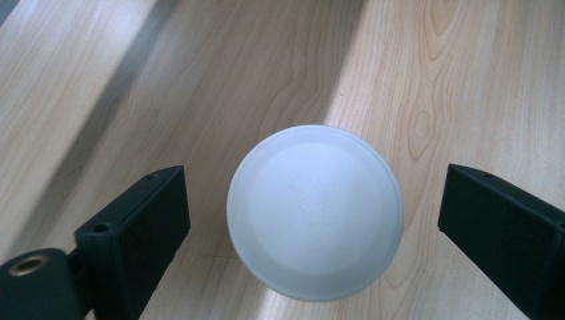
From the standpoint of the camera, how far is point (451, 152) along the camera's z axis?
0.866 feet

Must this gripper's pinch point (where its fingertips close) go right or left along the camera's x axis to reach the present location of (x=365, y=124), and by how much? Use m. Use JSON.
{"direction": "right", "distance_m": 0.071}

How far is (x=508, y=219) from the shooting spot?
0.071 meters

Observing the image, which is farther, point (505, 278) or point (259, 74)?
point (259, 74)

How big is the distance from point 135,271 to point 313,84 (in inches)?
10.33

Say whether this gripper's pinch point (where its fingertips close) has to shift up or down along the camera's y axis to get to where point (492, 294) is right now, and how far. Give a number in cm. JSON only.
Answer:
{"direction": "down", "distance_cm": 10.1}

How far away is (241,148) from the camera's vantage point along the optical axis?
281mm

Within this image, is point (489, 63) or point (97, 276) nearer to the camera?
point (97, 276)

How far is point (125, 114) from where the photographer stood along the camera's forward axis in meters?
0.309

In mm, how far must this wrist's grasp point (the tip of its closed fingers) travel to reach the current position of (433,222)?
185

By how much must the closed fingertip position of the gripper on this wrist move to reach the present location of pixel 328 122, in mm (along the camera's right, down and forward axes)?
(35, -45, 170)

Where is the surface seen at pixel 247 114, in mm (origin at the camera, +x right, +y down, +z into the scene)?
(-36, -47, 292)

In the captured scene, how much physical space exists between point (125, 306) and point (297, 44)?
0.984ft

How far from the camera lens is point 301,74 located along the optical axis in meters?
0.302

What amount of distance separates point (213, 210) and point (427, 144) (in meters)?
0.208

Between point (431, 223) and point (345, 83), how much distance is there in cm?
15.5

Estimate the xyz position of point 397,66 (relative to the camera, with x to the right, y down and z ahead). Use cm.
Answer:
(11.9, -9.7, 29.8)

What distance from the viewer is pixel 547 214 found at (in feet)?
0.208

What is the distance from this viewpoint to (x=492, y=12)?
1.004ft

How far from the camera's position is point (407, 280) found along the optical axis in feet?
0.786

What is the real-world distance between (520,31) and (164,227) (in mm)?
383

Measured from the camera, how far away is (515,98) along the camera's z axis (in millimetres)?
274

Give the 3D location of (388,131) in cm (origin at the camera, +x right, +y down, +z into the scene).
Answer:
(10.1, -2.8, 27.5)

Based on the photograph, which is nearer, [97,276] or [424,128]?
[97,276]

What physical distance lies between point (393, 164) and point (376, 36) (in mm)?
145
